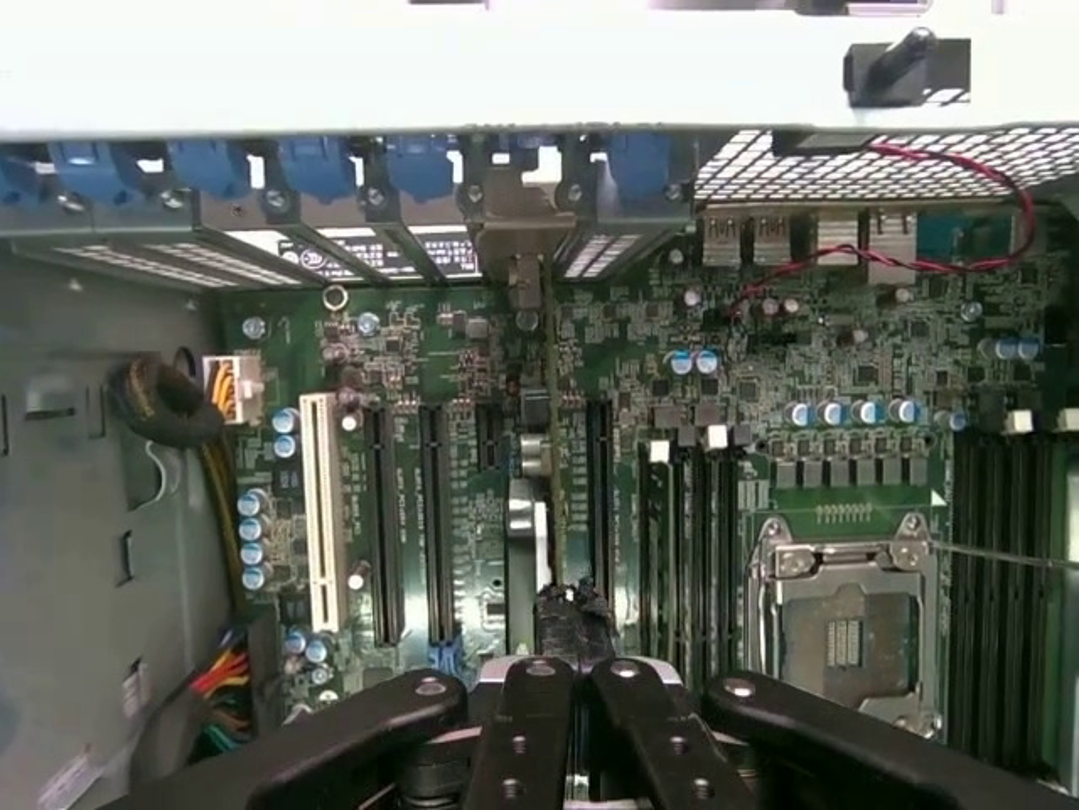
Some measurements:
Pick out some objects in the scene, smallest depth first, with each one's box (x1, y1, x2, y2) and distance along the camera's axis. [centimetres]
- blue plastic clip: [49, 142, 147, 206]; 12.1 cm
- blue plastic clip: [167, 138, 251, 199]; 12.3 cm
- blue plastic clip: [278, 137, 357, 202]; 12.3 cm
- blue plastic clip: [386, 137, 454, 202]; 12.6 cm
- blue plastic clip: [607, 132, 673, 201]; 12.6 cm
- white expansion slot: [298, 393, 347, 633]; 23.5 cm
- blue silver capacitor: [271, 408, 300, 435]; 23.8 cm
- blue silver capacitor: [273, 435, 298, 459]; 23.8 cm
- blue silver capacitor: [239, 542, 265, 567]; 23.9 cm
- blue silver capacitor: [236, 489, 270, 518]; 23.9 cm
- blue silver capacitor: [695, 349, 720, 375]; 24.0 cm
- blue silver capacitor: [669, 349, 695, 376]; 24.1 cm
- black memory slot: [418, 405, 455, 643]; 24.3 cm
- black memory slot: [585, 402, 615, 608]; 24.4 cm
- blue silver capacitor: [283, 628, 307, 656]; 24.5 cm
- blue silver capacitor: [303, 636, 329, 665]; 24.6 cm
- blue silver capacitor: [851, 400, 885, 425]; 24.6 cm
- blue silver capacitor: [888, 398, 921, 425]; 24.7 cm
- black memory slot: [364, 408, 405, 646]; 25.0 cm

